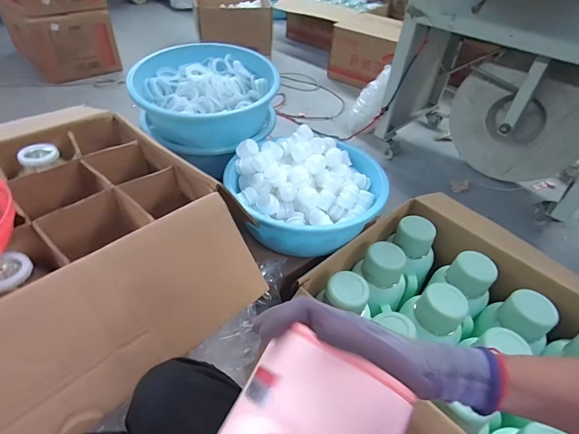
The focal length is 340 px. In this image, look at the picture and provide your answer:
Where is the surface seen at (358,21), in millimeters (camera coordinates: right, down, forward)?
(421, -1188, 2062)

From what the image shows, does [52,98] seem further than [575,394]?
Yes

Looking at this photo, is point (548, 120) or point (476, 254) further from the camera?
point (548, 120)

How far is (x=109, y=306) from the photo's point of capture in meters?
0.421

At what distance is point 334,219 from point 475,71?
3.003 feet

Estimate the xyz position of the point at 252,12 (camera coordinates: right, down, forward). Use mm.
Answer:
(-213, -1169, 1948)

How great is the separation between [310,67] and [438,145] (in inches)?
42.30

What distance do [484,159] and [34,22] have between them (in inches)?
83.91

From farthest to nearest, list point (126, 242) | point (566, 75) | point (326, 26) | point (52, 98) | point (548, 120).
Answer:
point (326, 26), point (52, 98), point (548, 120), point (566, 75), point (126, 242)

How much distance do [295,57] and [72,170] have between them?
2028 millimetres

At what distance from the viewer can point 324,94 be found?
1.943 metres

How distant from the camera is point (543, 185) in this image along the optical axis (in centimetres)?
150.4

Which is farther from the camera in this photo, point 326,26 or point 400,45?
point 326,26

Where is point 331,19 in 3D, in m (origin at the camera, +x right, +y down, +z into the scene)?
(0.263, -1.244, 2.140)

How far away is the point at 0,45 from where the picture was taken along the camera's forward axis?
6.991ft

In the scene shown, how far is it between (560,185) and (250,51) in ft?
4.661

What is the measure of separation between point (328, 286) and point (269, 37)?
186.5 centimetres

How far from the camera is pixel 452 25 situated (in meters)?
1.088

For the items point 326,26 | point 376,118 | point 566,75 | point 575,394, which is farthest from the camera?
point 326,26

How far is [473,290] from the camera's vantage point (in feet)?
2.417

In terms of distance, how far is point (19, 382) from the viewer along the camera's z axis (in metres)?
0.373

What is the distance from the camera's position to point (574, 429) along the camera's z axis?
0.267m

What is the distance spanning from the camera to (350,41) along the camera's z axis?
1860 mm
